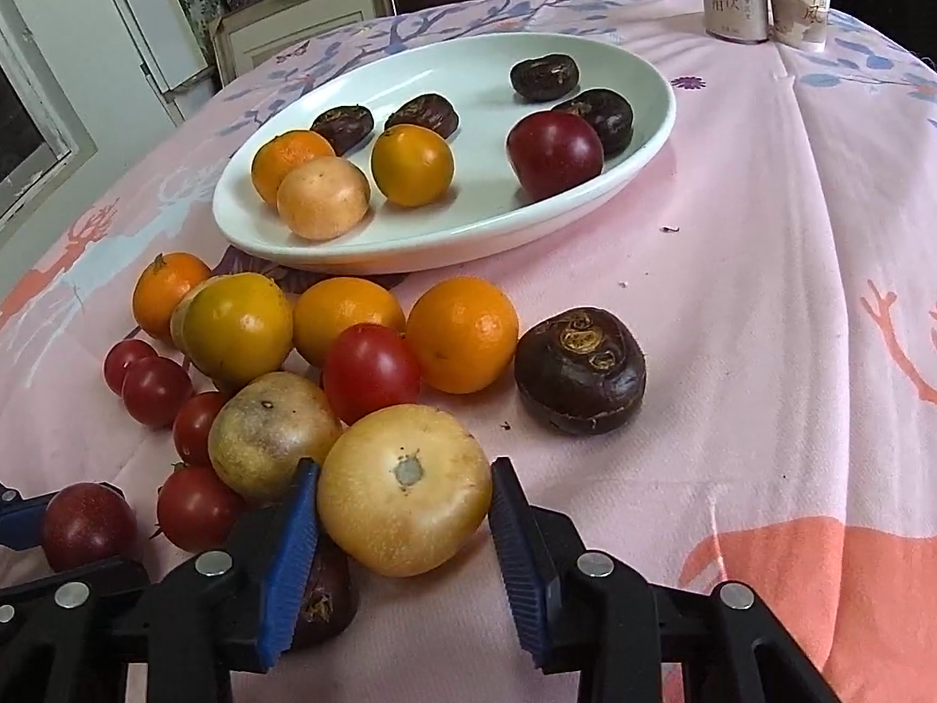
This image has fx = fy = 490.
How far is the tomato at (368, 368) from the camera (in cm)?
13.9
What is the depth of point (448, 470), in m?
0.110
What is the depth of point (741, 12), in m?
0.275
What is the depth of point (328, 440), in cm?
13.7
